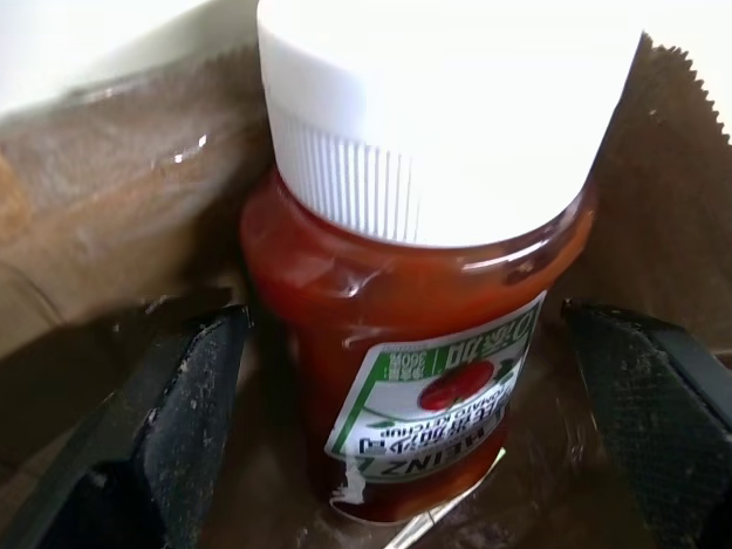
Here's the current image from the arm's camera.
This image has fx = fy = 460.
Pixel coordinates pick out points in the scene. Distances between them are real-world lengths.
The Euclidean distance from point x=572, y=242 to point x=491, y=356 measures 1 inch.
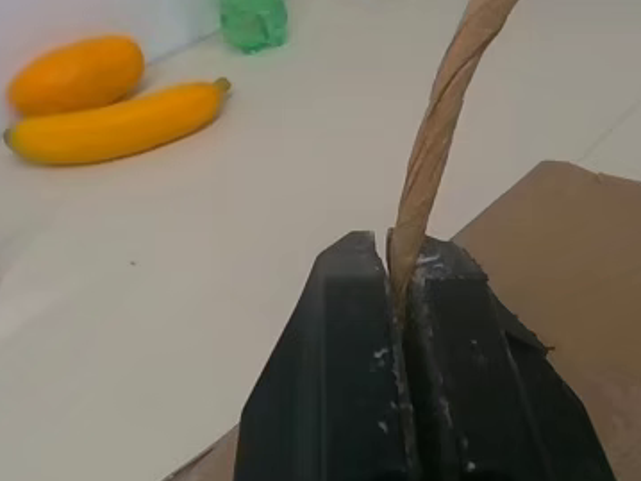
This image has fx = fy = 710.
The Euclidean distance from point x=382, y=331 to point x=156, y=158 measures 18 inches.
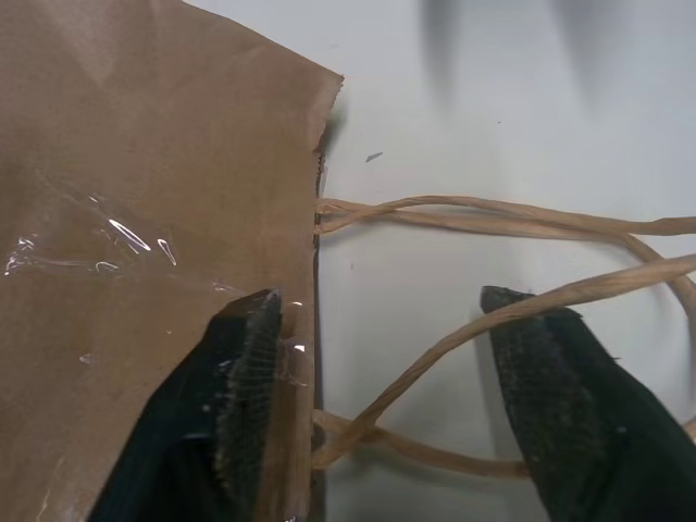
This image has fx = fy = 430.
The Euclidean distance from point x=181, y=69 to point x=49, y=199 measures 2 inches.
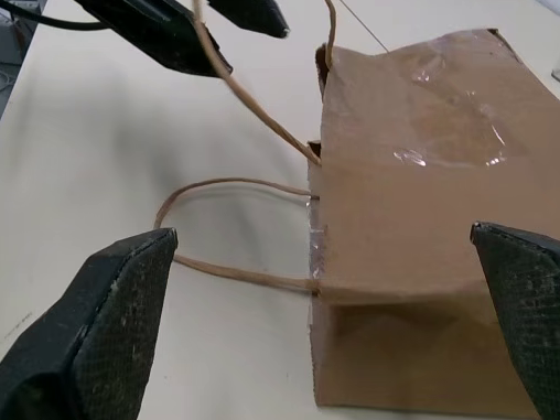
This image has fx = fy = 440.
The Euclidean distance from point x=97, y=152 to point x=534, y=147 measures 10 inches.
